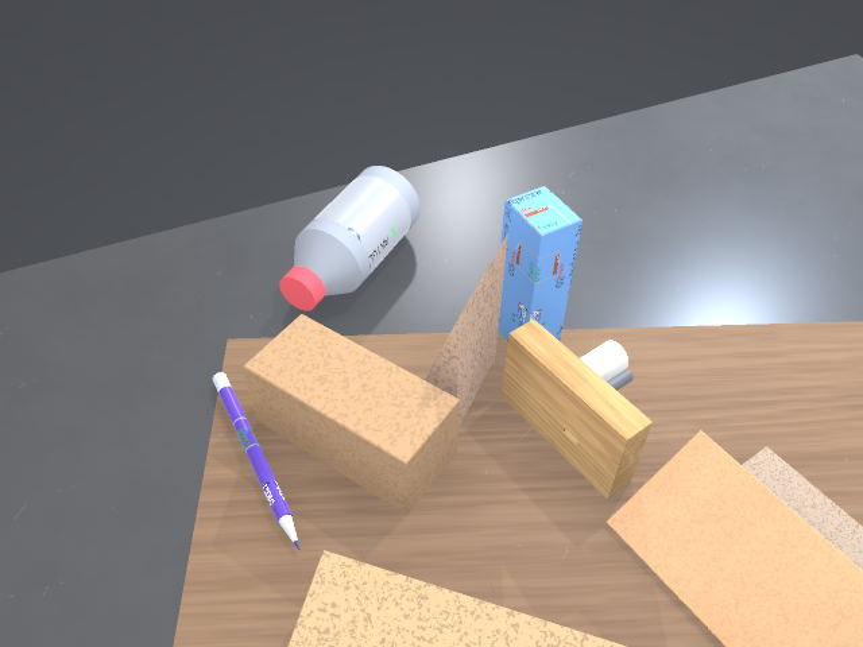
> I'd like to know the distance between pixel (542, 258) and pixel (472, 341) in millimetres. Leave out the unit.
67
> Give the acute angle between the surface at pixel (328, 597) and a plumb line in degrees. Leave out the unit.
80
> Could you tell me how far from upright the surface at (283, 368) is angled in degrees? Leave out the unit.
90
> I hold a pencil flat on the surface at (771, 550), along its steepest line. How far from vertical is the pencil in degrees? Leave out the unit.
62
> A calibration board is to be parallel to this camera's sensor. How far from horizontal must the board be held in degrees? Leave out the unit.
43
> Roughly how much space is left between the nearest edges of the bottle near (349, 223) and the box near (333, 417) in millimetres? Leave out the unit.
37
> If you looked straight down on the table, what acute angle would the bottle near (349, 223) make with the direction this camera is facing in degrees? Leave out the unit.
28
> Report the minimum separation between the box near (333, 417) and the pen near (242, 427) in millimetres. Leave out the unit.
6
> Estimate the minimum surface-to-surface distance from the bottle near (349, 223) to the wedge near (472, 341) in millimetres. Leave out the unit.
77
